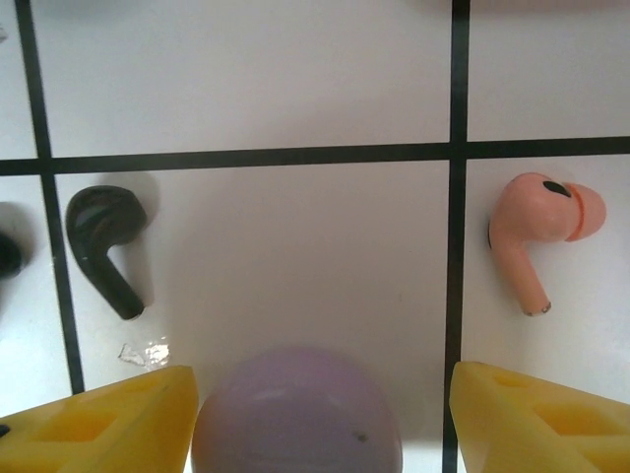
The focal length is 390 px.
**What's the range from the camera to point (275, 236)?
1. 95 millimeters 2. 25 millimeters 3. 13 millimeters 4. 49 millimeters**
1. 95 millimeters

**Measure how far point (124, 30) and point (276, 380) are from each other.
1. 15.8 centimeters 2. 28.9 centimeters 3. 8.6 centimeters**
3. 8.6 centimeters

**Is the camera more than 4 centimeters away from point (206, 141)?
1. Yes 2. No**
1. Yes

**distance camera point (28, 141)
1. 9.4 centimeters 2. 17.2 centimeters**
1. 9.4 centimeters

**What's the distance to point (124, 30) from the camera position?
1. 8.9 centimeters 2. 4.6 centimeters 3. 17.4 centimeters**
1. 8.9 centimeters

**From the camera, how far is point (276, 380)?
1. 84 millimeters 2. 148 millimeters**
1. 84 millimeters

